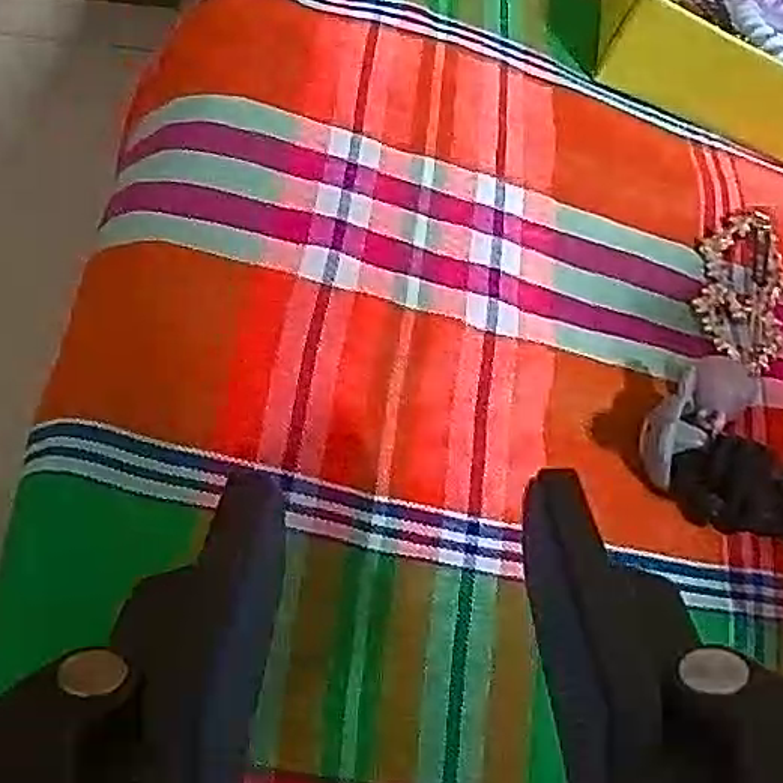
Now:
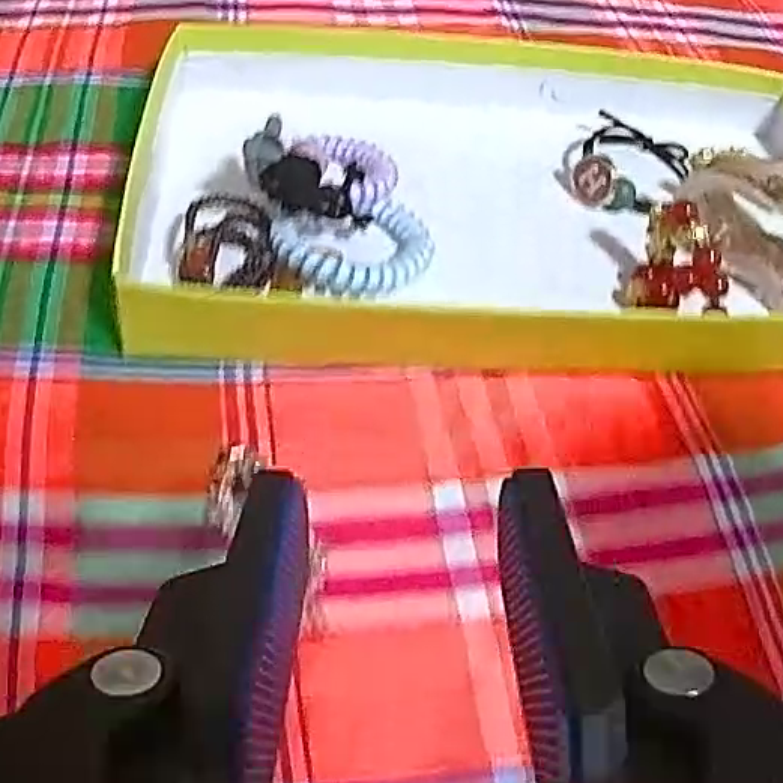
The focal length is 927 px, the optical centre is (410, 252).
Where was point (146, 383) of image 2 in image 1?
[622, 113]
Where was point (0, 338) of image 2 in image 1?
[461, 16]
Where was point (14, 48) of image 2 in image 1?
out of view
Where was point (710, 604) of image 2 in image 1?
out of view
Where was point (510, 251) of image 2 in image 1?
out of view
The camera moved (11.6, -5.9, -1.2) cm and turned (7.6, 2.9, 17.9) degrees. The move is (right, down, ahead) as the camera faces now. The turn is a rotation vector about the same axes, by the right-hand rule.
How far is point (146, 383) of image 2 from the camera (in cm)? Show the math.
Same point in image 1: (622, 113)
Lens distortion: too large to triangulate
Depth by eye ~ 27.0 cm
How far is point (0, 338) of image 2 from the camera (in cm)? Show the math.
Same point in image 1: (461, 16)
Lens distortion: too large to triangulate
Depth by eye ~ 27.3 cm
